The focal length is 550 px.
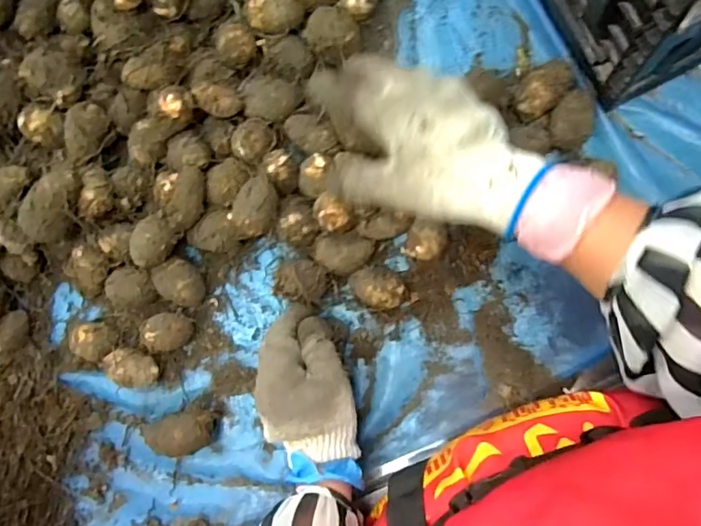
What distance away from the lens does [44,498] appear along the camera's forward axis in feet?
1.690

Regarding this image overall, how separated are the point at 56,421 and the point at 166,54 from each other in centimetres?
35.2

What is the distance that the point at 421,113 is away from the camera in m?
0.365

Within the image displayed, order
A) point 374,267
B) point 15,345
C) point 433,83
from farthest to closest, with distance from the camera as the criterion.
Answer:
point 15,345 > point 374,267 > point 433,83

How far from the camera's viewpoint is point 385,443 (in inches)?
18.92

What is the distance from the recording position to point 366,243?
46.5cm

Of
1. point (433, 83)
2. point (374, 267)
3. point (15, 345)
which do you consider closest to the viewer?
point (433, 83)

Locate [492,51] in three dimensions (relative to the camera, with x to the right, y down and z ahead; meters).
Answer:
(0.128, -0.190, 0.490)

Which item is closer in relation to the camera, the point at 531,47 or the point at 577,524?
the point at 577,524

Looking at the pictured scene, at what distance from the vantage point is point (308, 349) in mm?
441

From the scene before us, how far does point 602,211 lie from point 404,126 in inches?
5.31

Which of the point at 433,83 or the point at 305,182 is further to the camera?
the point at 305,182

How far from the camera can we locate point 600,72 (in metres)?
0.433

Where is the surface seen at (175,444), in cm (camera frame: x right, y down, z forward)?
(-15.2, 15.8, 47.6)

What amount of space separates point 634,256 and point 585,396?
12.0 cm

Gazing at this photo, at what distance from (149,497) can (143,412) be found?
77mm

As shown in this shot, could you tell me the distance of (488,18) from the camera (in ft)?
1.616

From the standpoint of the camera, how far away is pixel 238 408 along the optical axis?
19.76 inches

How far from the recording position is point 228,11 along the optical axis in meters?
0.502

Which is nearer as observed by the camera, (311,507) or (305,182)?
(311,507)

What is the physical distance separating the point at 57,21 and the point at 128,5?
4.13 inches

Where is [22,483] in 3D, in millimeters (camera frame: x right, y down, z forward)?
(-306, 206, 510)

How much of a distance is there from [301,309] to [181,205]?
13.7cm
